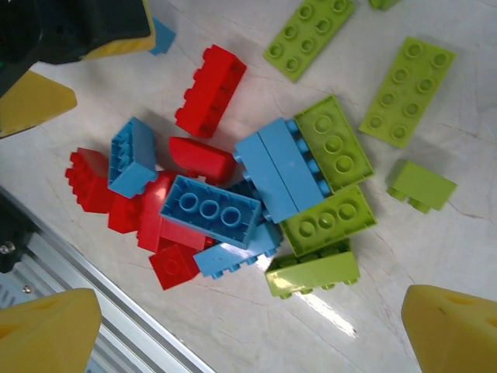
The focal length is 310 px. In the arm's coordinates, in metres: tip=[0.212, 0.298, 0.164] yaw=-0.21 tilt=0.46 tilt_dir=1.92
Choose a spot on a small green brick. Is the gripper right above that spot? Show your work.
Small green brick: pixel (316, 21)
Going straight down, the gripper lands at: (296, 220)
Error right in the picture ~ 0.015 m
Error up in the picture ~ 0.142 m
Picture right, in the arm's axes = (cos(yaw), sin(yaw)) = (cos(-0.21), sin(-0.21)) = (0.978, -0.208)
Picture up, in the arm's axes = (-sin(yaw), cos(yaw)) = (0.208, 0.978)
Move = error right * picture right + error up * picture up = 0.015 * (0.978, -0.208) + 0.142 * (0.208, 0.978) = (0.044, 0.136) m
Target = tip + move = (0.212, 0.298) + (0.044, 0.136) = (0.256, 0.434) m
Distance to move = sqrt(0.044**2 + 0.136**2) = 0.143 m
Lined up (within 0.02 m)? 0.143 >= 0.02, so no
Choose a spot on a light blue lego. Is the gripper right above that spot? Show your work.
Light blue lego: pixel (132, 165)
Going straight down, the gripper lands at: (296, 220)
Error right in the picture ~ -0.107 m
Error up in the picture ~ 0.043 m
Picture right, in the arm's axes = (cos(yaw), sin(yaw)) = (cos(-0.21), sin(-0.21)) = (0.978, -0.208)
Picture up, in the arm's axes = (-sin(yaw), cos(yaw)) = (0.208, 0.978)
Move = error right * picture right + error up * picture up = -0.107 * (0.978, -0.208) + 0.043 * (0.208, 0.978) = (-0.096, 0.064) m
Target = tip + move = (0.212, 0.298) + (-0.096, 0.064) = (0.116, 0.362) m
Distance to move = sqrt((-0.096)**2 + 0.064**2) = 0.115 m
Lined up (within 0.02 m)? 0.115 >= 0.02, so no
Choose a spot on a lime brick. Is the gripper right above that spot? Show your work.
Lime brick: pixel (344, 165)
Going straight down, the gripper lands at: (296, 220)
Error right in the picture ~ 0.034 m
Error up in the picture ~ 0.041 m
Picture right, in the arm's axes = (cos(yaw), sin(yaw)) = (cos(-0.21), sin(-0.21)) = (0.978, -0.208)
Picture up, in the arm's axes = (-sin(yaw), cos(yaw)) = (0.208, 0.978)
Move = error right * picture right + error up * picture up = 0.034 * (0.978, -0.208) + 0.041 * (0.208, 0.978) = (0.042, 0.033) m
Target = tip + move = (0.212, 0.298) + (0.042, 0.033) = (0.254, 0.331) m
Distance to move = sqrt(0.042**2 + 0.033**2) = 0.053 m
Lined up (within 0.02 m)? 0.053 >= 0.02, so no
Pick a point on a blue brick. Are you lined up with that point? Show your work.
Blue brick: pixel (225, 215)
Going straight down, the gripper lands at: (296, 220)
Error right in the picture ~ -0.044 m
Error up in the picture ~ 0.008 m
Picture right, in the arm's axes = (cos(yaw), sin(yaw)) = (cos(-0.21), sin(-0.21)) = (0.978, -0.208)
Picture up, in the arm's axes = (-sin(yaw), cos(yaw)) = (0.208, 0.978)
Move = error right * picture right + error up * picture up = -0.044 * (0.978, -0.208) + 0.008 * (0.208, 0.978) = (-0.041, 0.017) m
Target = tip + move = (0.212, 0.298) + (-0.041, 0.017) = (0.171, 0.315) m
Distance to move = sqrt((-0.041)**2 + 0.017**2) = 0.044 m
Lined up (within 0.02 m)? 0.044 >= 0.02, so no
